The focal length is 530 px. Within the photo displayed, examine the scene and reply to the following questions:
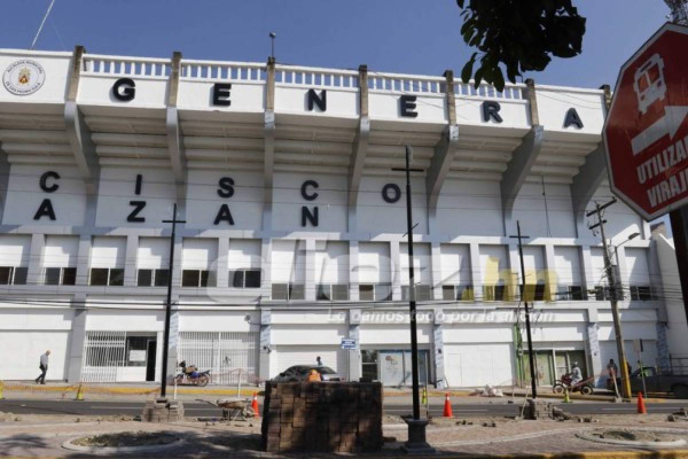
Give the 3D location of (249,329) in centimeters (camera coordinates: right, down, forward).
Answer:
(-553, 580, 3111)

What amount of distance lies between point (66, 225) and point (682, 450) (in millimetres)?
31113

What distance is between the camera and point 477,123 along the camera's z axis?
3145cm

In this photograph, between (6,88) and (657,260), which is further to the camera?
(657,260)

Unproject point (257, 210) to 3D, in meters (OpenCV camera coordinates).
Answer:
(-5.34, -1.18, 32.84)

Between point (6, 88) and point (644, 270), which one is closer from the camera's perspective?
point (6, 88)

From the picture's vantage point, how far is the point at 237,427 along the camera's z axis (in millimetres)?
13797

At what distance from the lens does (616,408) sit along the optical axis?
2120 cm

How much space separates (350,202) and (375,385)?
23.0 meters

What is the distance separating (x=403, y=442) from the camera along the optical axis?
11539 mm

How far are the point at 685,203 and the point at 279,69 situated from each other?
30551 mm

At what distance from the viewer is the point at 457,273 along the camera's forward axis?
111ft

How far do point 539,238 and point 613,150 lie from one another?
3357 cm

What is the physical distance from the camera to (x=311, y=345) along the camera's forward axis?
103 feet

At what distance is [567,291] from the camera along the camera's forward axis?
34.2 metres

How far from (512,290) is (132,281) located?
22984 mm

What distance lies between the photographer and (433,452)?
9867mm

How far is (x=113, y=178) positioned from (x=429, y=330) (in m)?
21.2

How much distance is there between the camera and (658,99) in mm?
2678

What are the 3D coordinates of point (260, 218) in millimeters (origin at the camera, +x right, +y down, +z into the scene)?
(-5152, -686, 32750)

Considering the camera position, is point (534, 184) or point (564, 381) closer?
point (564, 381)
